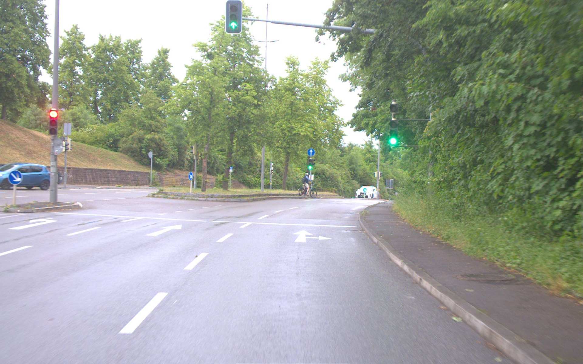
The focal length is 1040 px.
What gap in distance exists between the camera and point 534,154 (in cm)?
1624

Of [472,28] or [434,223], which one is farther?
[434,223]

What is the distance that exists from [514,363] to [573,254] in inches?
192

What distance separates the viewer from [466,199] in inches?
936

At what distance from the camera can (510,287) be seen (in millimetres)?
12938

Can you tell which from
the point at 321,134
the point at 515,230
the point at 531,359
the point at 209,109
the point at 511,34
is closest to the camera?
the point at 531,359

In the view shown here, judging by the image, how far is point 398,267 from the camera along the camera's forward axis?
55.0 ft

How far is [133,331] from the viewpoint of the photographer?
960cm

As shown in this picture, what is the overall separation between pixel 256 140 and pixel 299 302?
49041mm

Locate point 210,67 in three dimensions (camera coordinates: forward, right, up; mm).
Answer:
(55497, -4224, 5893)

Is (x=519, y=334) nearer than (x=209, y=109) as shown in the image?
Yes

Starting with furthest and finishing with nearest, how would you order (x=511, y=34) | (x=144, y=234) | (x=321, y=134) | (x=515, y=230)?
(x=321, y=134) → (x=144, y=234) → (x=515, y=230) → (x=511, y=34)

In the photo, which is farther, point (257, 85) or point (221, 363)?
point (257, 85)

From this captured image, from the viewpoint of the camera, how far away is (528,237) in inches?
655

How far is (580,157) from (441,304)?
3798 mm

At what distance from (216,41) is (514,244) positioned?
41.0 metres

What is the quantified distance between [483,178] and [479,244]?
3.48 meters

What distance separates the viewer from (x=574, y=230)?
49.7ft

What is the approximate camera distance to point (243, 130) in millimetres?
61956

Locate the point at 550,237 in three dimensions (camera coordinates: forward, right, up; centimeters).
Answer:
(1650, 413, -94)

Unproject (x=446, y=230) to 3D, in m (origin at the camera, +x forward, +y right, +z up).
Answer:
(23.99, 3.61, -1.20)

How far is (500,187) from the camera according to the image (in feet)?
64.0

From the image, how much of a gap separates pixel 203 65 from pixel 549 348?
48144 mm
